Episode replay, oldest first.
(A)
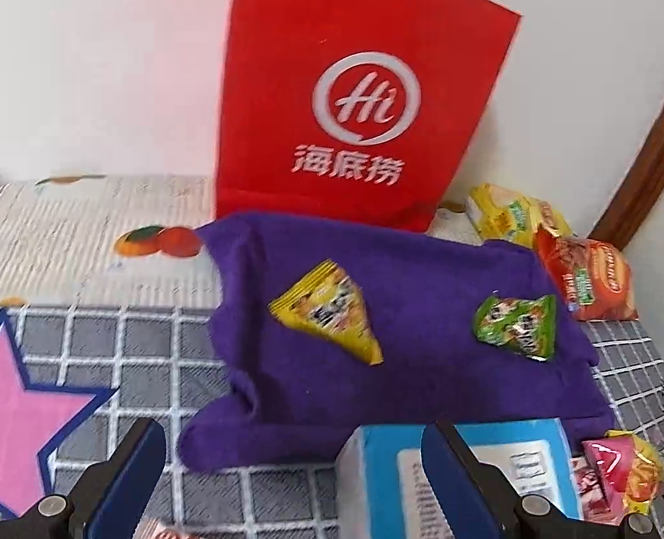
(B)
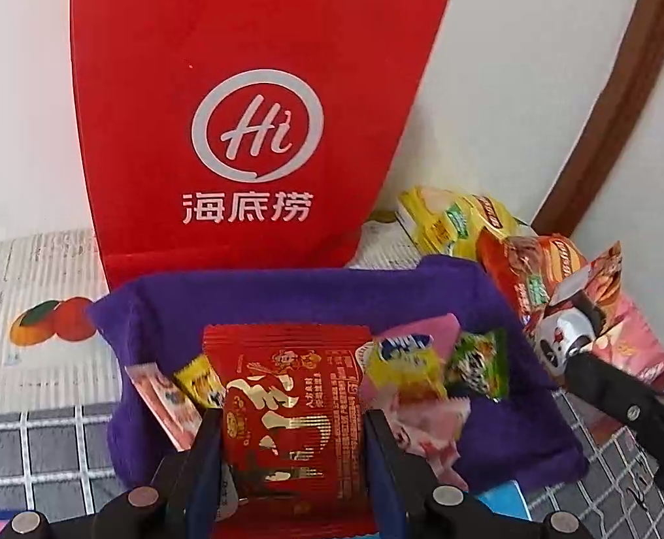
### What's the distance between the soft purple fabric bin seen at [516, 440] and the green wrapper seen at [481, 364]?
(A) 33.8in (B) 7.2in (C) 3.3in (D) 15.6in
(C) 3.3in

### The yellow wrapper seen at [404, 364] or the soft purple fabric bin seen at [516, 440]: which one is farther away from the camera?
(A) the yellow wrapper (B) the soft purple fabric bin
(B) the soft purple fabric bin

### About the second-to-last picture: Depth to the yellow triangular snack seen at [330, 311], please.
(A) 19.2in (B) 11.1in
(B) 11.1in

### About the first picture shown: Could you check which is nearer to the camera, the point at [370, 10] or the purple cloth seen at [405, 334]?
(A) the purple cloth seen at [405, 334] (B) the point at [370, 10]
(B) the point at [370, 10]

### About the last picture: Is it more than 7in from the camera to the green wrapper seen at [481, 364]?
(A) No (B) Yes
(B) Yes

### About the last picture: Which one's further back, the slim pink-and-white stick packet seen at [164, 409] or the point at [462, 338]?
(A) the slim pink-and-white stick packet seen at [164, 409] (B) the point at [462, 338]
(B) the point at [462, 338]

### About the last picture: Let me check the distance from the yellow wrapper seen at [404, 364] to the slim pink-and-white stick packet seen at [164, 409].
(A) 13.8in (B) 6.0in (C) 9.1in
(B) 6.0in

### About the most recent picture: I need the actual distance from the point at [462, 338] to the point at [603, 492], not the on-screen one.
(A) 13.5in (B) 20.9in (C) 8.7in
(C) 8.7in

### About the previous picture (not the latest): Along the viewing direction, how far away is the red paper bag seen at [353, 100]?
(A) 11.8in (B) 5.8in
(A) 11.8in

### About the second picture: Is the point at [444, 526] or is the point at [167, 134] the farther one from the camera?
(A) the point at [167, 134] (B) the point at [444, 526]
(A) the point at [167, 134]

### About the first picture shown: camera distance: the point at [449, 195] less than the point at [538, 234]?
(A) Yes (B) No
(B) No

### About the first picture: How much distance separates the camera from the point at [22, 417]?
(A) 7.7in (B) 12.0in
(A) 7.7in

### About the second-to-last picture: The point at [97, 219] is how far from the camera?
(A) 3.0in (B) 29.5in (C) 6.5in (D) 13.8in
(D) 13.8in

